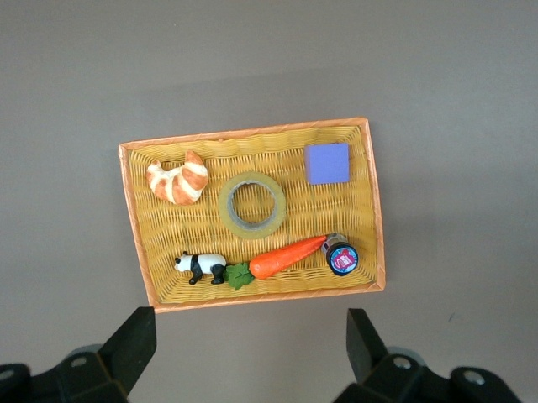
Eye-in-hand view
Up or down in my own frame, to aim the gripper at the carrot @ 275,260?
To aim directly at the carrot @ 275,260, the end effector must shift, in its own frame, down.
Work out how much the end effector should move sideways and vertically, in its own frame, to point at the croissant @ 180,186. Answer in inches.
To center the croissant @ 180,186 on the tool axis, the gripper moves 5.4 inches to the left and 2.4 inches up.
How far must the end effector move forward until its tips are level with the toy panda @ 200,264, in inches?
15.4 inches in the pointing direction.
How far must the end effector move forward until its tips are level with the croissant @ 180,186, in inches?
14.4 inches in the pointing direction.
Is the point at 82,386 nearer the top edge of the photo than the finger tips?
No.
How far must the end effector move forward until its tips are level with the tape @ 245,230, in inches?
14.6 inches in the pointing direction.
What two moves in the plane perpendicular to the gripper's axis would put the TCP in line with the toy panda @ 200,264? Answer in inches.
Aligning the claw with the toy panda @ 200,264 in the gripper's own frame takes 4.4 inches to the left and 3.0 inches down.
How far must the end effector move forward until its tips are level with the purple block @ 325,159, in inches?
13.8 inches in the pointing direction.
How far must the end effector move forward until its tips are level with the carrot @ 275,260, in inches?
15.3 inches in the pointing direction.
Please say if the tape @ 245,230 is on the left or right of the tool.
Left, judging by the image.
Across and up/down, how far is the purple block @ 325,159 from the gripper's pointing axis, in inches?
Shift 3.7 inches to the right and 4.0 inches up.
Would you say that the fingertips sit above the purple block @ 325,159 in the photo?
No.
